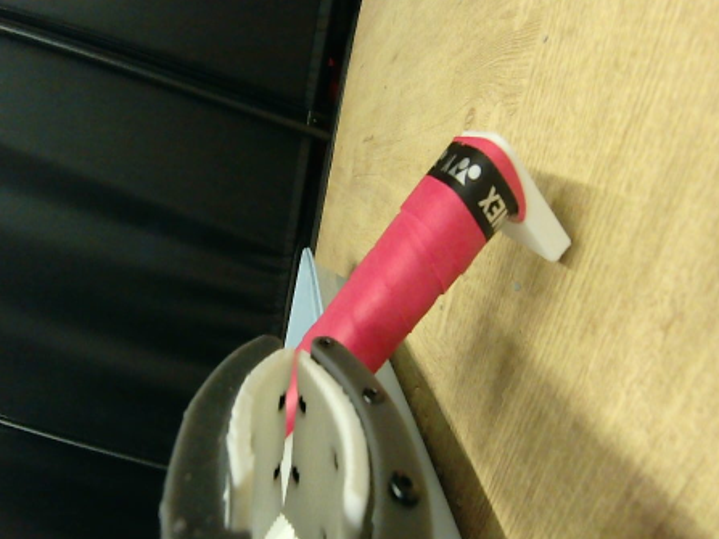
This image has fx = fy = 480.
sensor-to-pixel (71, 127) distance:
619 millimeters.
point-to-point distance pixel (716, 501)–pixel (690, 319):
29 millimeters.
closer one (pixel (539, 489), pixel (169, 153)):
Pixel (539, 489).
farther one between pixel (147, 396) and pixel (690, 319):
Pixel (147, 396).
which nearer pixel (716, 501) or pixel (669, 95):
Pixel (716, 501).
